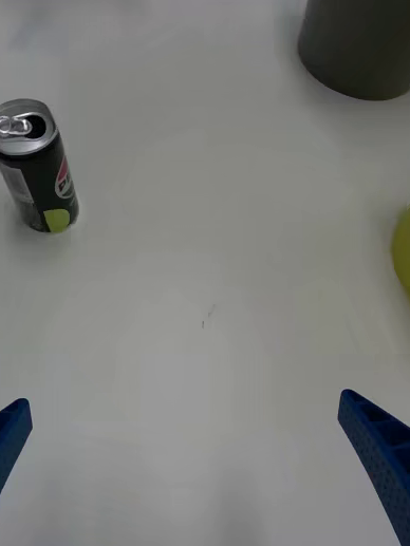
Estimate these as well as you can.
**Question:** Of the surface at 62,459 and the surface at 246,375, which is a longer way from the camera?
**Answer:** The surface at 246,375 is more distant.

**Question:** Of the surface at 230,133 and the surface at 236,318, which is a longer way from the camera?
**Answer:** The surface at 230,133 is more distant.

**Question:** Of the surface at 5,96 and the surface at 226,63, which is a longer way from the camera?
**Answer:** The surface at 226,63 is more distant.

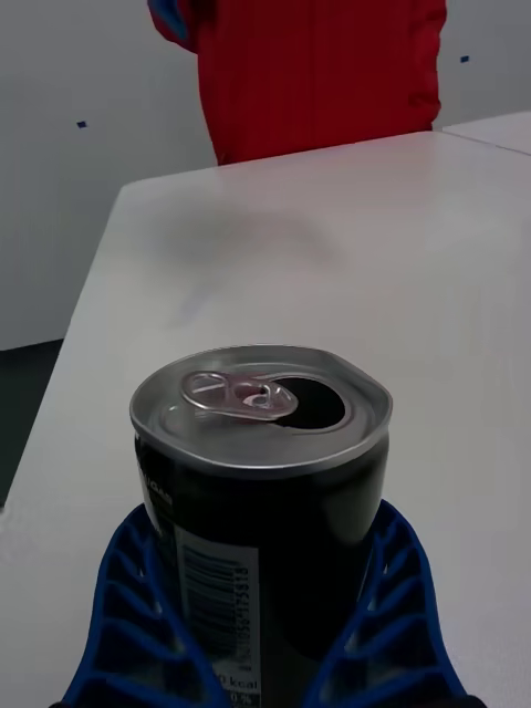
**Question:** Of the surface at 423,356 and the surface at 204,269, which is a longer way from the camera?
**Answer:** The surface at 204,269 is more distant.

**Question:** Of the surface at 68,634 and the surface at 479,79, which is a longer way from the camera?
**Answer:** The surface at 479,79 is more distant.

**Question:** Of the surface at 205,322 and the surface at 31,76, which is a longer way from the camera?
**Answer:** The surface at 31,76 is more distant.

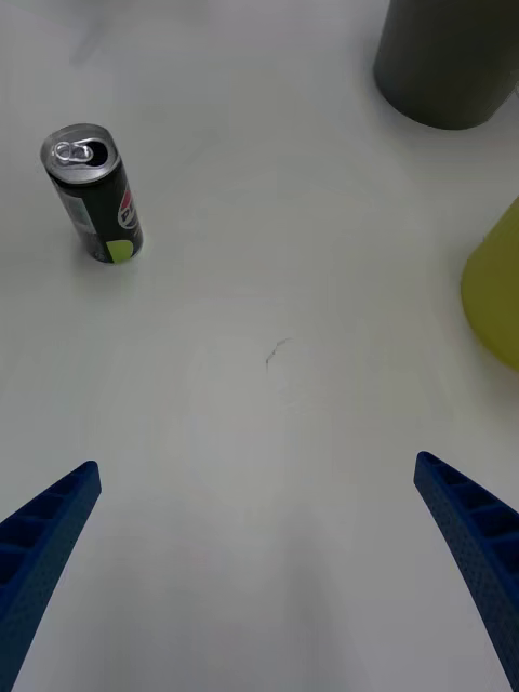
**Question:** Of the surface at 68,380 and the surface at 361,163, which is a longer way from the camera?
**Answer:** The surface at 361,163 is more distant.

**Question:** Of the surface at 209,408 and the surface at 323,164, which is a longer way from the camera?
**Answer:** The surface at 323,164 is more distant.

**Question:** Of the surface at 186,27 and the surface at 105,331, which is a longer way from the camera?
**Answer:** The surface at 186,27 is more distant.

